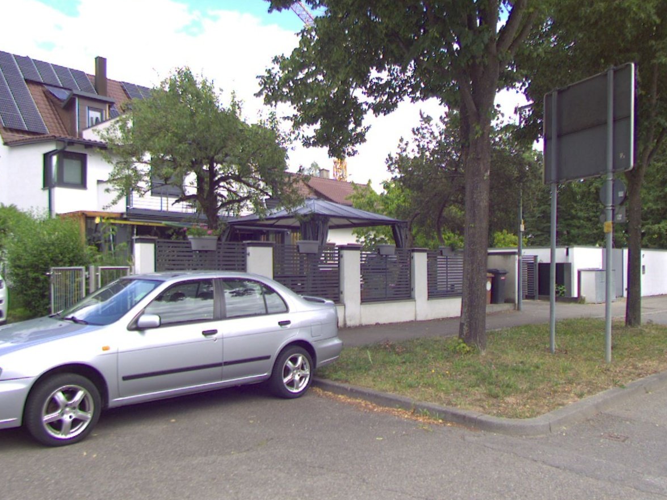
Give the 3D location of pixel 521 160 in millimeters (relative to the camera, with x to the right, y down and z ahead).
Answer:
(5044, -2324, 15598)

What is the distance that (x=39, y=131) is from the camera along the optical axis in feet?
74.5

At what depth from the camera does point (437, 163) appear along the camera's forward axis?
53.4 ft

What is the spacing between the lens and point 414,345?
930cm

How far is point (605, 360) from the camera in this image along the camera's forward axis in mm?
8172

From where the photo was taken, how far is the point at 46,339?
4.42 metres

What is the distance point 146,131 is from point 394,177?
328 inches

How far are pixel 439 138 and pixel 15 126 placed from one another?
782 inches

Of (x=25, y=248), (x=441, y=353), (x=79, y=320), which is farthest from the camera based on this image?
(x=25, y=248)

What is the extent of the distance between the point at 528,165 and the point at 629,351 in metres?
7.90

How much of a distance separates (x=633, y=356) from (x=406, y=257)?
6.24m

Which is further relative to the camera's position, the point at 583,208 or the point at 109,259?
the point at 583,208

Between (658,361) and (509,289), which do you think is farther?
(509,289)

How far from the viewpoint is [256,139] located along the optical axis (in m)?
11.2

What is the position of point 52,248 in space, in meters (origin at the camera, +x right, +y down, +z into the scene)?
(-5.18, -0.03, 10.08)

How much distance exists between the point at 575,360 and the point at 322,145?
670cm

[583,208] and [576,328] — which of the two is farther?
[583,208]

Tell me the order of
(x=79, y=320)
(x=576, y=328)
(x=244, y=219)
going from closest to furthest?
1. (x=79, y=320)
2. (x=576, y=328)
3. (x=244, y=219)

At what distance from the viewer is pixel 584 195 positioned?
4314 centimetres

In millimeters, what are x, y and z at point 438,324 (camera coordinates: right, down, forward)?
(2367, 1628, 12986)

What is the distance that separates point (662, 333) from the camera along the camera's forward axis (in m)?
11.7

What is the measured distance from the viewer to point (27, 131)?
22.4 metres

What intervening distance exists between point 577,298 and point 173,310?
18.6 metres
